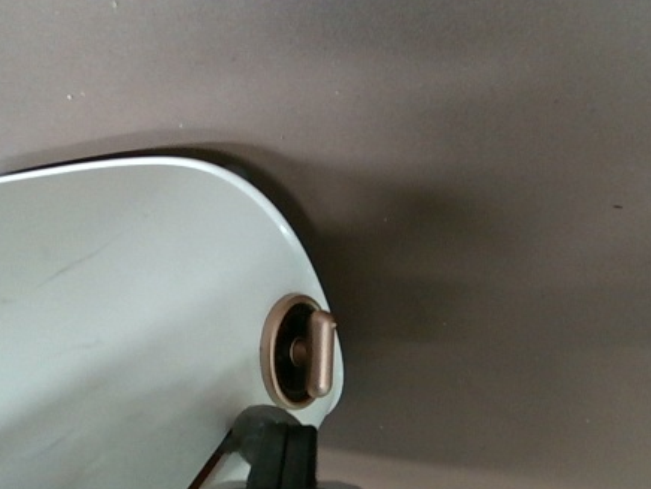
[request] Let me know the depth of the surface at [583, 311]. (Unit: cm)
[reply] Around 19.3 cm.
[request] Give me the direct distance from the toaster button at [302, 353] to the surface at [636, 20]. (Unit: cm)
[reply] Around 13.8 cm.
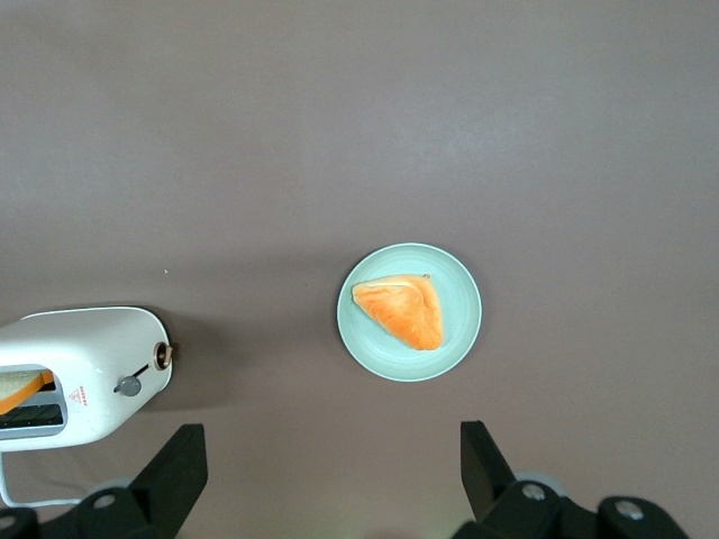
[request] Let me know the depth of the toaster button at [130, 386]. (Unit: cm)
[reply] Around 49.7 cm.
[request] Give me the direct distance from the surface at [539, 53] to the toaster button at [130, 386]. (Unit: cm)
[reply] Around 65.5 cm.
